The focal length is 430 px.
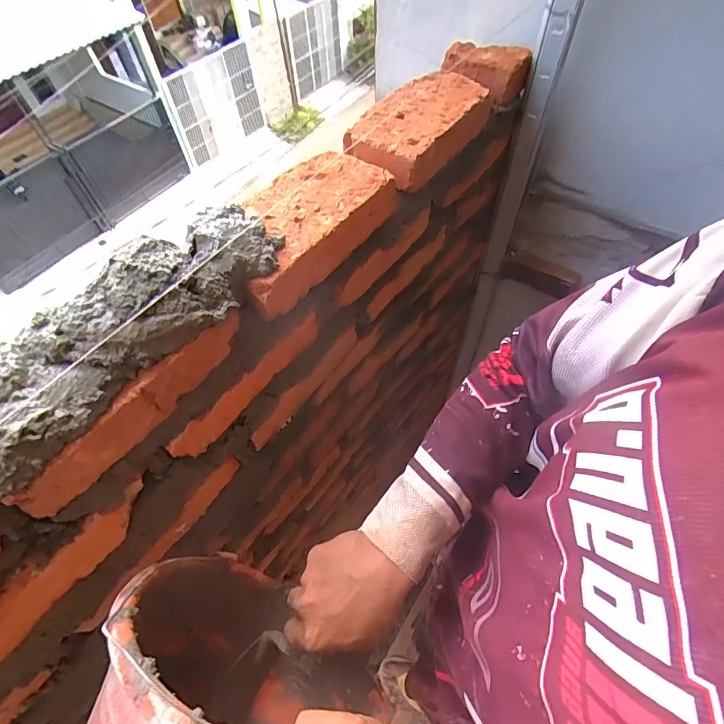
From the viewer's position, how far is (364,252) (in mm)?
471

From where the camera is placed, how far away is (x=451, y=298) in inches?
39.60

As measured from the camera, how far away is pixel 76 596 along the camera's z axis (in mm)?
365

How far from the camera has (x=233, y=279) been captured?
34.8 centimetres

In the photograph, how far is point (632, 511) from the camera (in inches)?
7.72

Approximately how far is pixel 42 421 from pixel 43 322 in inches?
2.69

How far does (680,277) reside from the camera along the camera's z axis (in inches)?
9.76

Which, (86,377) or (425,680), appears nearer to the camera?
(86,377)

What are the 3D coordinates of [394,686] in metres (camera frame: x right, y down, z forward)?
(0.092, 0.903, 1.202)

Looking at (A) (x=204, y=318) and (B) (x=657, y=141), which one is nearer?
(A) (x=204, y=318)

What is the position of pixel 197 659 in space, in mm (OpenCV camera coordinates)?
(-160, 290, 421)

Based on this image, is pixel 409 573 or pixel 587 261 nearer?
pixel 409 573

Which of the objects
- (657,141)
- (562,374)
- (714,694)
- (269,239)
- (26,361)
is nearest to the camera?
(714,694)

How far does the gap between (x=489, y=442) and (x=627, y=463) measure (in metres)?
0.163

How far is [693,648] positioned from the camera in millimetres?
159

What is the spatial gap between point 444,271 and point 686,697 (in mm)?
694

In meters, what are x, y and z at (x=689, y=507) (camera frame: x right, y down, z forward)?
(0.134, 0.059, 0.177)

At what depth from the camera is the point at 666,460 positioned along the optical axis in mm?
191

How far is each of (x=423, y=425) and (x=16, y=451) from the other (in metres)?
1.102

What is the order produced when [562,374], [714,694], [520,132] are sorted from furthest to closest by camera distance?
[520,132] → [562,374] → [714,694]

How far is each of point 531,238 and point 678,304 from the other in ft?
2.126

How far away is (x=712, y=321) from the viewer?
0.707 ft

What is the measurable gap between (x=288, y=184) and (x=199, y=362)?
0.687ft
